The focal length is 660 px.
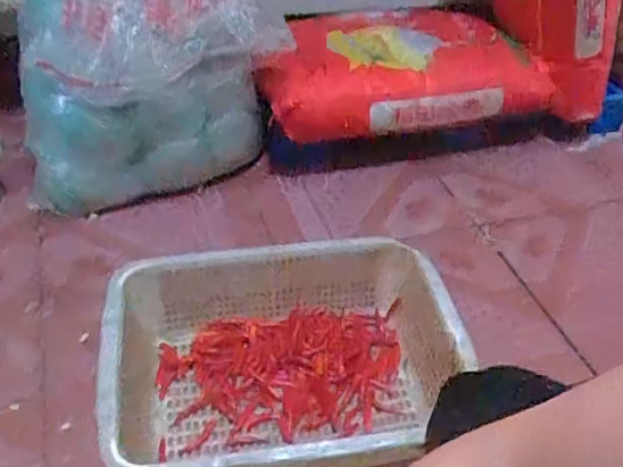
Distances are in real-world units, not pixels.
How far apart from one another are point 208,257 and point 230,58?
39.6 cm

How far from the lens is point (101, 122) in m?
1.227

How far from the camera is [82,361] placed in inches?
42.03

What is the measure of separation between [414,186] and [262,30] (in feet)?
1.396

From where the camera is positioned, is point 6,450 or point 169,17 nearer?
point 6,450

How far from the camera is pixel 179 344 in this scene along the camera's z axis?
106.4cm

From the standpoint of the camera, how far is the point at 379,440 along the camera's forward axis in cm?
79.5

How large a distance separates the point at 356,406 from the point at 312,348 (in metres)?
0.119

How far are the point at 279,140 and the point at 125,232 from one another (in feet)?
1.183

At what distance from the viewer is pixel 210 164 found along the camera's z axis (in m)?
1.313

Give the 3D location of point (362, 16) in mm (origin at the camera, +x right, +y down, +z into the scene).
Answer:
(111, -473, 1456)

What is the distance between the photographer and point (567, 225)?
1142 mm

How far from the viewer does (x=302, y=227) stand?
145.3cm

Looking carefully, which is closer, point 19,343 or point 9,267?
point 19,343

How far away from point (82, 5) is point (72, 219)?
0.407 metres

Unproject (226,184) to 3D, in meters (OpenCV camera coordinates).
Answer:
(-0.169, -0.098, 1.359)

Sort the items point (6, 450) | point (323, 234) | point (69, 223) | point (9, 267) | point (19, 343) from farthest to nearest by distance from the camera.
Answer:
1. point (323, 234)
2. point (69, 223)
3. point (9, 267)
4. point (19, 343)
5. point (6, 450)

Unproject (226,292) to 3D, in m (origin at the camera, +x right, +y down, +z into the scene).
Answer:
(-0.136, 0.096, 1.089)

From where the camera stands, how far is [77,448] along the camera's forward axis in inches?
37.73

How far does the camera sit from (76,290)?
1.147 metres

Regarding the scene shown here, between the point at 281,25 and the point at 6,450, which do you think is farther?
the point at 281,25

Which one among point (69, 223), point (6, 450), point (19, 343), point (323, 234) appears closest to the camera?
point (6, 450)

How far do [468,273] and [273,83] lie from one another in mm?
530
